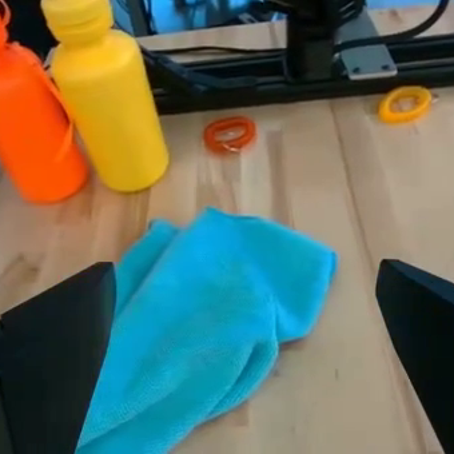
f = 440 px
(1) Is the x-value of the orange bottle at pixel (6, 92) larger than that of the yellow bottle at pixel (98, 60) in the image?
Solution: no
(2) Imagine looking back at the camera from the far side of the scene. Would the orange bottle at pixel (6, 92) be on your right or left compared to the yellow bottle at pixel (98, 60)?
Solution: right
